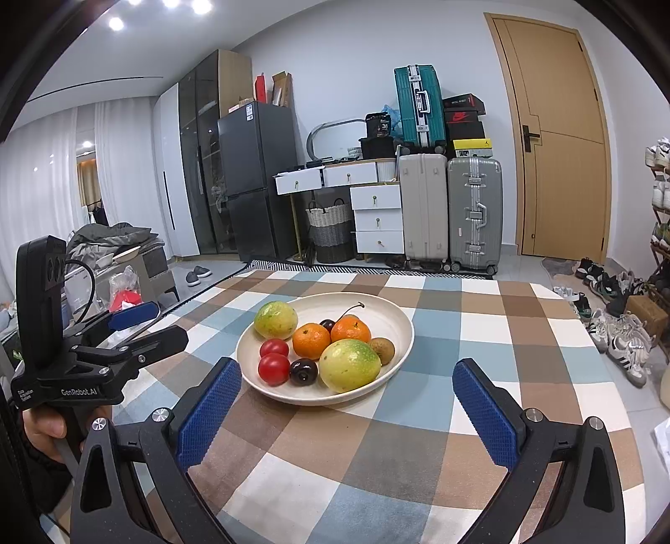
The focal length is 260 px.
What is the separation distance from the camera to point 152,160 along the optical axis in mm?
2465

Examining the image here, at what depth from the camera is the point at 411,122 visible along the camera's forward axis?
1.352m

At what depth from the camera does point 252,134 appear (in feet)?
5.769

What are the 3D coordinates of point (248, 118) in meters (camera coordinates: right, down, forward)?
(-0.834, -1.450, 1.693)

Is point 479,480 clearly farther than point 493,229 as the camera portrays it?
No

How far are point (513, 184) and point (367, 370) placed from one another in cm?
208.7

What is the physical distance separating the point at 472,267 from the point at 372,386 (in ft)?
5.121

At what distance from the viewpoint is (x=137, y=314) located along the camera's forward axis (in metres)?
0.195

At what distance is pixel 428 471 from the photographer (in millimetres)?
142

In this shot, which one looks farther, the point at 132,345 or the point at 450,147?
the point at 450,147

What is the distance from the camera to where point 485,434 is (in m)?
0.071

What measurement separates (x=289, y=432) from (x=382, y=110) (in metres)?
2.092

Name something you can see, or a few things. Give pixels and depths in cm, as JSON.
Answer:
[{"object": "checked table", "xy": [419, 440], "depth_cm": 17.0}, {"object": "cream plate", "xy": [390, 318], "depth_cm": 31.6}]

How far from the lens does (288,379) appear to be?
0.786 feet

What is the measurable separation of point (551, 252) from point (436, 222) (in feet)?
3.741

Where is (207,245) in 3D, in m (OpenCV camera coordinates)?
(-1.683, -0.548, 2.753)

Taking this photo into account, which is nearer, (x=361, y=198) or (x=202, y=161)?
(x=361, y=198)

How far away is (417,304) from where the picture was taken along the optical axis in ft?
1.205
